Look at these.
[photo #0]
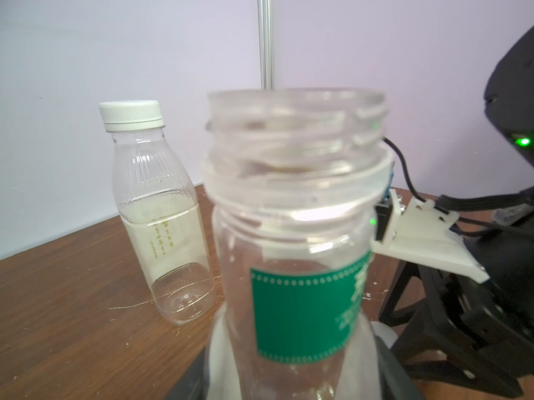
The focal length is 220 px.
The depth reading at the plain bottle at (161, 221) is 0.195 m.
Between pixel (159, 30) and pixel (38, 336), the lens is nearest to pixel (38, 336).
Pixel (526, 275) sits 0.111 m from the camera.
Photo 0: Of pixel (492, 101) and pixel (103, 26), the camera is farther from pixel (103, 26).
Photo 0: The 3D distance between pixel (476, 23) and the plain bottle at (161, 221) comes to 0.612 m.
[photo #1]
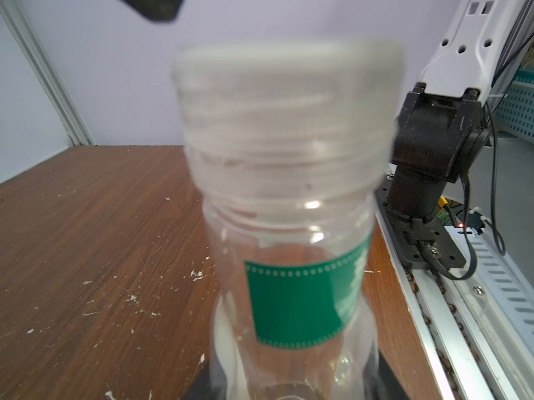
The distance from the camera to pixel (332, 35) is 0.472 m.
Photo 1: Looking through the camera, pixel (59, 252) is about 0.315 m away.
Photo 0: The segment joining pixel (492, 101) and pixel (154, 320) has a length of 0.319 m.
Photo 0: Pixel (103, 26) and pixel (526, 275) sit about 0.613 m from each other.
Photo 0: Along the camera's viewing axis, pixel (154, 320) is 0.249 m out.
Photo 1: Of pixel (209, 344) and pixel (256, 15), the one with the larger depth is pixel (256, 15).
